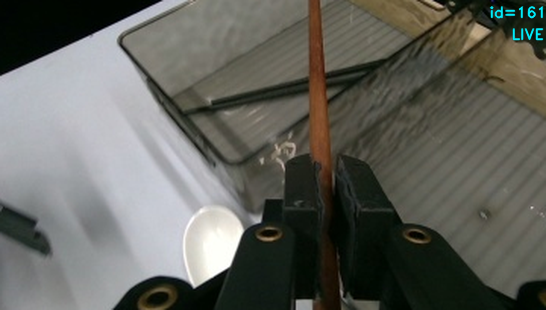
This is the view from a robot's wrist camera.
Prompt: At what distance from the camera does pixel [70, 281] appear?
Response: around 235 millimetres

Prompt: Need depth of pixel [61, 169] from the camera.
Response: around 288 millimetres

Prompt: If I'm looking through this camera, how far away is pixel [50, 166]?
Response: around 291 millimetres

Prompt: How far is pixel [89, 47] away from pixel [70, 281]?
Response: around 255 millimetres

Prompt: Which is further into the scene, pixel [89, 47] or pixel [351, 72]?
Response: pixel [89, 47]

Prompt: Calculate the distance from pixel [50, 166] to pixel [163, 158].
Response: around 99 millimetres

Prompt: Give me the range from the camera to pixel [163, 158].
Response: around 282 millimetres

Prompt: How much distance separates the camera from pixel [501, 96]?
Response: around 281 millimetres

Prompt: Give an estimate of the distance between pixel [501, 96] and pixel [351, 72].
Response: around 134 millimetres

